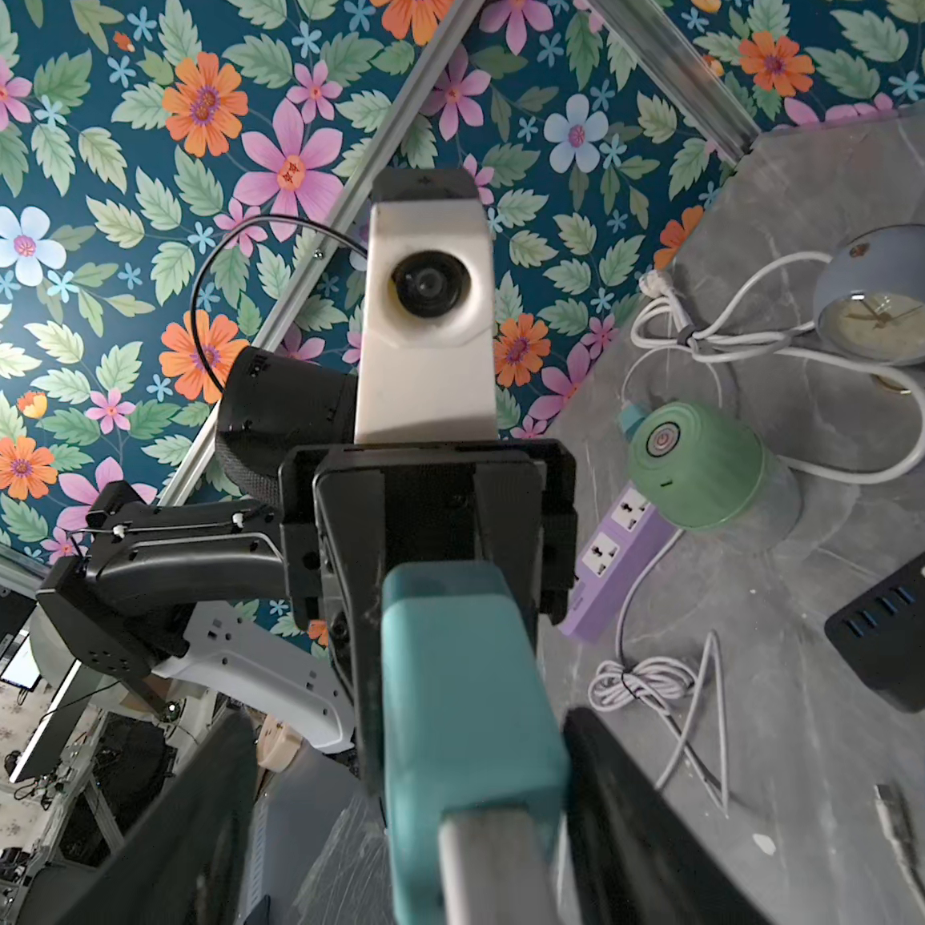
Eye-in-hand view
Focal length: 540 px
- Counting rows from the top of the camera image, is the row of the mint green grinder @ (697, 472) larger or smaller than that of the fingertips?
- Smaller.
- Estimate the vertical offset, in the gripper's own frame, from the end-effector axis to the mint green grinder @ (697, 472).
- Down 106 mm.
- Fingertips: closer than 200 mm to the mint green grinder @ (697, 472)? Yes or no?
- No.
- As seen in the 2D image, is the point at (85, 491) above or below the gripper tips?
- Above.
